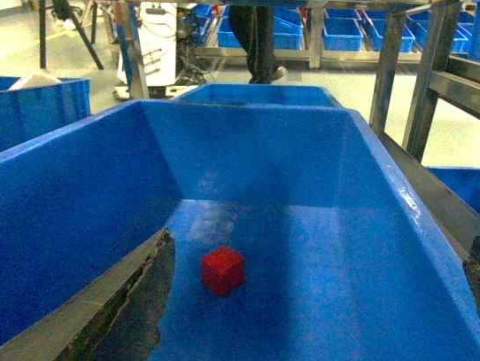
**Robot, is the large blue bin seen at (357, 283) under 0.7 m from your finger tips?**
yes

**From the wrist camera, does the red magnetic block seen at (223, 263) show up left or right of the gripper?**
left

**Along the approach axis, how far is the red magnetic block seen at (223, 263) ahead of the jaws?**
Still 20.5 cm.

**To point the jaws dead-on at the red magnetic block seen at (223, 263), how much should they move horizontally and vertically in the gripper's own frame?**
Shift 8.4 cm to the left and 22.1 cm down.

